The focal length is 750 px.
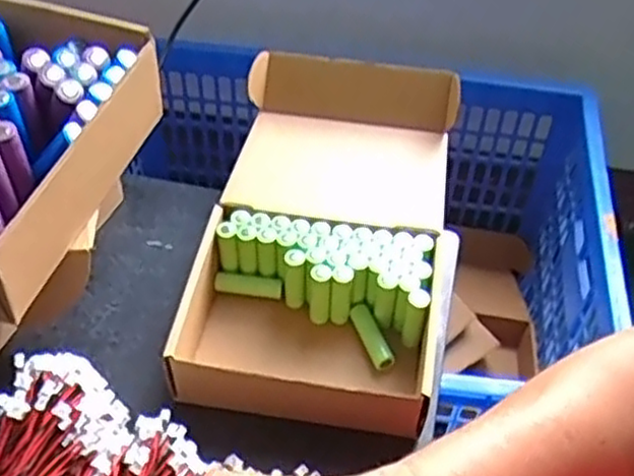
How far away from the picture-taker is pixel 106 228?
60.6cm

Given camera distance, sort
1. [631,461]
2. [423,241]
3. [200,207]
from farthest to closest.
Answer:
[200,207], [423,241], [631,461]

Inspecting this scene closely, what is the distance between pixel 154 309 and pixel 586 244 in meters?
0.85

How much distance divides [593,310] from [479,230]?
0.55m

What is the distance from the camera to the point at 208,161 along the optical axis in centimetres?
169.5

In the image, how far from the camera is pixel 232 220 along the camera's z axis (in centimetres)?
54.4

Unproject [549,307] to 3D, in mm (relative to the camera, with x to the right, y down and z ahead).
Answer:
(417, 125, 1339)

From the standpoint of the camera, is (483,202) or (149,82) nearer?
(149,82)

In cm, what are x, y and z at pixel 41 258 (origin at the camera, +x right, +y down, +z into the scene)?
(-16.4, 1.2, 44.9)

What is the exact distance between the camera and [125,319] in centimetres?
54.0

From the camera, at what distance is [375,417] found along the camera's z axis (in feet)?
1.51

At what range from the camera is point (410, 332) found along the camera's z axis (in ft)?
1.67

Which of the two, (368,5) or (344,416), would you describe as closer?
(344,416)

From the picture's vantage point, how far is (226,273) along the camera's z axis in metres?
0.56

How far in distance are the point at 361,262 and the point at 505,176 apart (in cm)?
112.2

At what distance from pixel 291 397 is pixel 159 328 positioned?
124mm

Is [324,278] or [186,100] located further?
[186,100]

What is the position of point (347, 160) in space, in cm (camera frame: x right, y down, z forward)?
(2.6, -6.4, 61.9)

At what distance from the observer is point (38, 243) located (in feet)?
1.45

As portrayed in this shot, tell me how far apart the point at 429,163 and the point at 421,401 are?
0.23 m

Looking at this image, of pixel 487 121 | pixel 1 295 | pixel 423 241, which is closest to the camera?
pixel 1 295

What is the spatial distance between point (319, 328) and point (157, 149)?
1.20m

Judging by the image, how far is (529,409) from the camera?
34.0 centimetres
